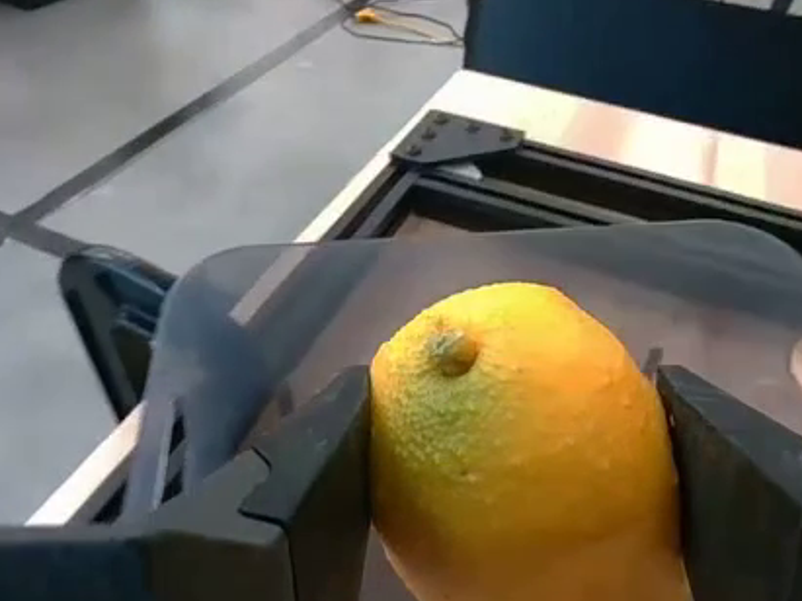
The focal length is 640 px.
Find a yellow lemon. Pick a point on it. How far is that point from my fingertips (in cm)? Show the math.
Where the fingertips would meet: at (515, 402), depth ≈ 11.0 cm
Yellow lemon: at (521, 445), depth ≈ 8.2 cm
Ahead = object depth - fingertip depth = 8.2 - 11.0 = -2.8 cm
Right of the fingertips ≈ -0.2 cm
Down from the fingertips ≈ 0.1 cm
Straight-line distance = sqrt(ahead^2 + right^2 + down^2) = sqrt((-2.8)^2 + (-0.2)^2 + 0.1^2) = 2.8 cm
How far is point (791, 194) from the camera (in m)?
0.381
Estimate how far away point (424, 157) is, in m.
0.339
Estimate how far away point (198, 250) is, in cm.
162.3
